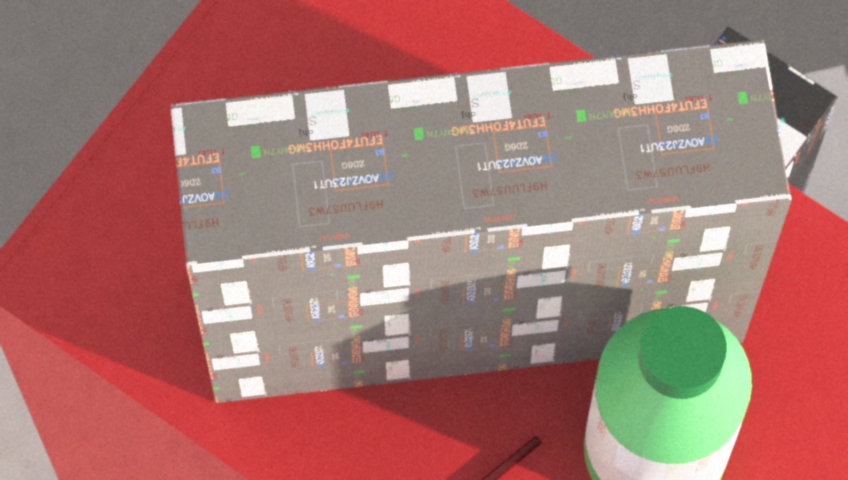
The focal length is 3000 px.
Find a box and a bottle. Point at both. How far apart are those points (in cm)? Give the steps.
Box: at (475, 216), depth ~ 102.3 cm
Bottle: at (667, 399), depth ~ 105.2 cm
Gap in the image plane ~ 9.3 cm
Depth gap = 105.2 - 102.3 = 2.9 cm
Straight-line distance = sqrt(gap in the image plane**2 + depth gap**2) = sqrt(9.3**2 + 2.9**2) = 9.7 cm
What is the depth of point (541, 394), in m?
1.171
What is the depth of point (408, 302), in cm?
108.0
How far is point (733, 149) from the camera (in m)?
1.031
